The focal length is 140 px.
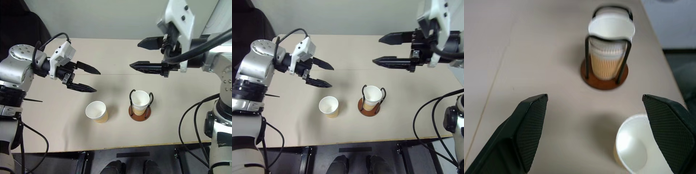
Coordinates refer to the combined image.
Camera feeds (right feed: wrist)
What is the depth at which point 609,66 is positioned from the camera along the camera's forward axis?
0.255 meters

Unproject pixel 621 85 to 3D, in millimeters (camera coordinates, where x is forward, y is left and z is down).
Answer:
(305, -87, -4)

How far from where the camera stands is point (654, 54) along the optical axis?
1.115ft

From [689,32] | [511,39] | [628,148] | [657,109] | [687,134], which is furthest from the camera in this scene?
[689,32]

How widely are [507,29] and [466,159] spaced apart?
13.27 inches

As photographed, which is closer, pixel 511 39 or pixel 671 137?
pixel 671 137

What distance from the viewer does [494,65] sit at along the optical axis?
0.347 metres

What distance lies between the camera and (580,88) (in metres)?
0.306

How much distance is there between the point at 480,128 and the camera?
272 millimetres

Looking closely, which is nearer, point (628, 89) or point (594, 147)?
point (594, 147)

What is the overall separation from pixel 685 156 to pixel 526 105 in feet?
0.257

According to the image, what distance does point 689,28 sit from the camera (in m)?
0.932

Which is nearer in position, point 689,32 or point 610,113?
point 610,113

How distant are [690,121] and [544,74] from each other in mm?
298

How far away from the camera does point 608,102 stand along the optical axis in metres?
0.287

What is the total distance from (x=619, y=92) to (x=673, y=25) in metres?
0.920

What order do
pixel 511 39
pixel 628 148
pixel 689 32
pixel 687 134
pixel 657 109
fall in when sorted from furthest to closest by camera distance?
pixel 689 32 → pixel 511 39 → pixel 628 148 → pixel 657 109 → pixel 687 134

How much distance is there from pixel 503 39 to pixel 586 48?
0.276m

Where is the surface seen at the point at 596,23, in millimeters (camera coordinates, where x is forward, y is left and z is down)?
(250, -29, -114)

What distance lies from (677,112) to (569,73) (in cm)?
27.0

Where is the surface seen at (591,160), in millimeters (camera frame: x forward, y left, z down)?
(236, -19, 121)

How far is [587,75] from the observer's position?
29.3 centimetres

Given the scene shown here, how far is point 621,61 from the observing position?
25.2cm
